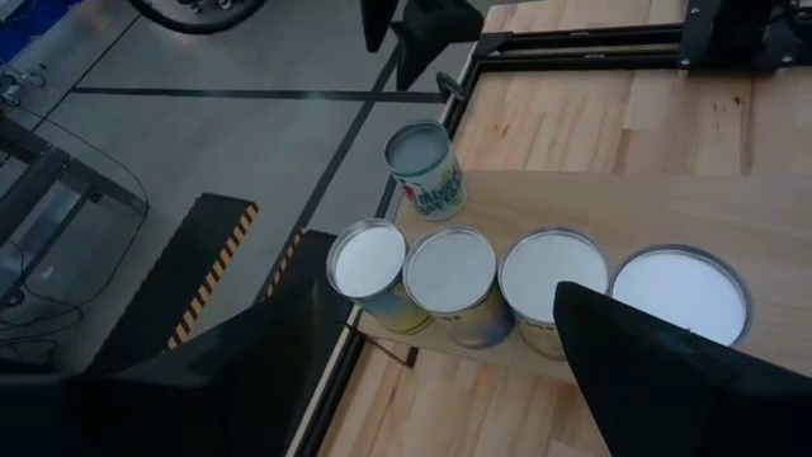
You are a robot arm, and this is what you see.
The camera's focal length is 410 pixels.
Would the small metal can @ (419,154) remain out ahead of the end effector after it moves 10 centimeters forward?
Yes
